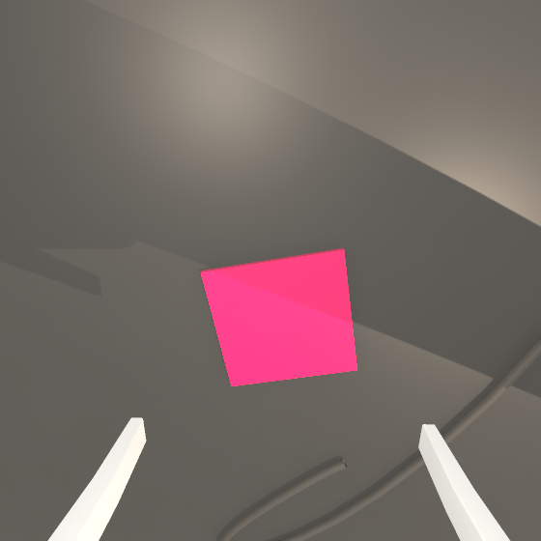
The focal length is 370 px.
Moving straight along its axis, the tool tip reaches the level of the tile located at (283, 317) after 0.079 m.
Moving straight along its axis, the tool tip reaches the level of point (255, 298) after 0.078 m.
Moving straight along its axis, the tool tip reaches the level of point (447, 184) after 0.079 m.
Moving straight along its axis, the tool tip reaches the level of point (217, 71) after 0.076 m.
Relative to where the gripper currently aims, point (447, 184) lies 0.082 m to the right and 0.084 m up.
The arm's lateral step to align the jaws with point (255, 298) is 0.015 m to the left.
